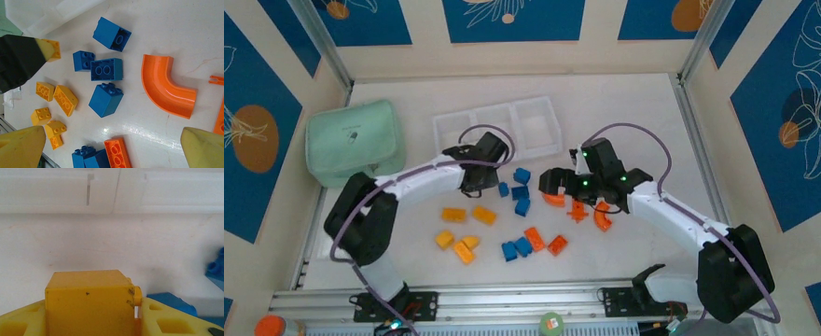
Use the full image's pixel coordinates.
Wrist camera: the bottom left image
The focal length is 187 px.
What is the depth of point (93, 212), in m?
0.12
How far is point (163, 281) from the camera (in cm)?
15.2
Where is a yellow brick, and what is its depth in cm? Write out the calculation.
Location: (89, 302)
Opposite edges: (45, 312), (134, 312)
Apparent size = 134 - 45 = 89 px
Real size ~ 3.6 cm
Depth = focal length * real size / apparent size = 187 * 3.6 / 89 = 7.6 cm
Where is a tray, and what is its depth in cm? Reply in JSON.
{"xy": [10, 193], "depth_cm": 10.6}
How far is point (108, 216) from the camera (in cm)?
14.8
